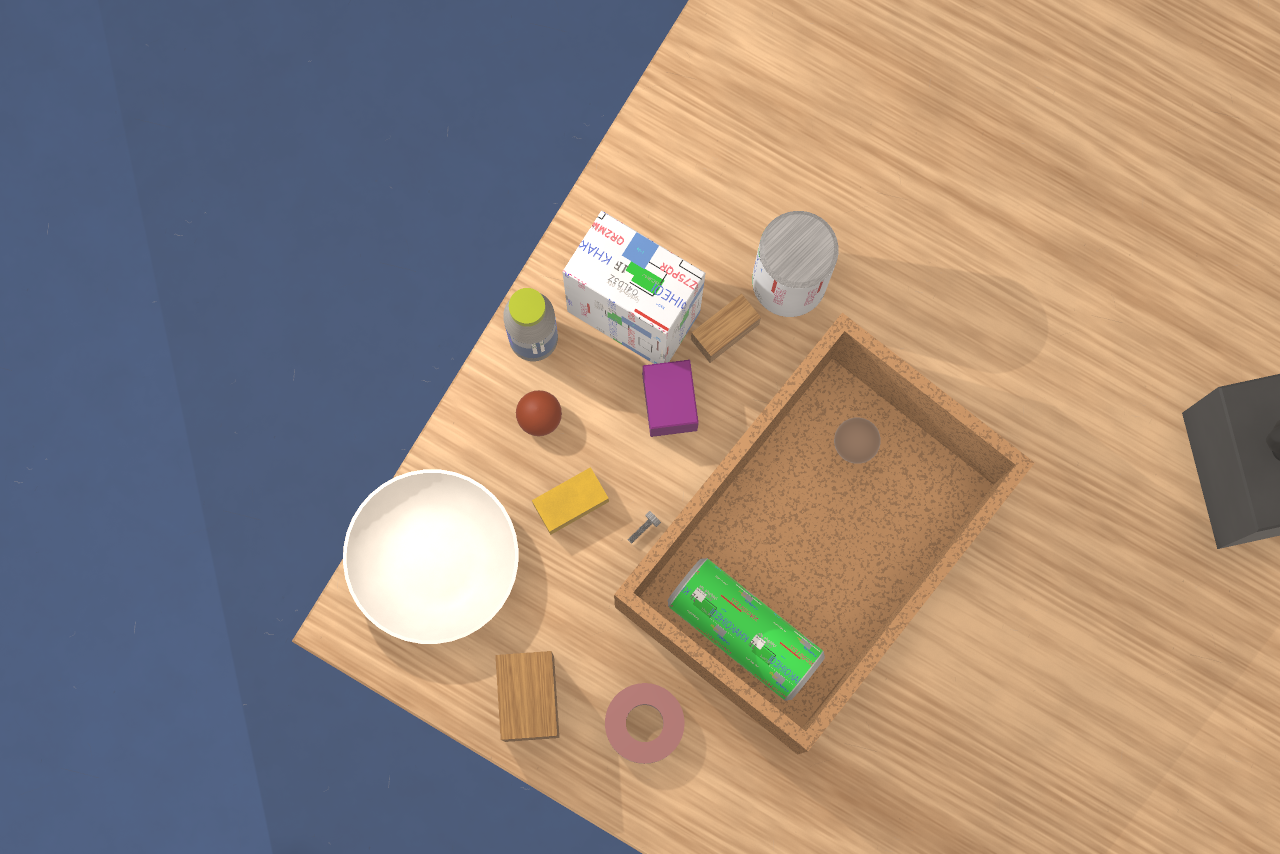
sensor-to-can near <794, 263> distance (m): 1.9
the bottle near <530, 325> camera distance (m): 1.9
the block near <570, 501> depth estimate (m): 2.0
pixel <1110, 369> → the block near <570, 501> length (m): 0.5
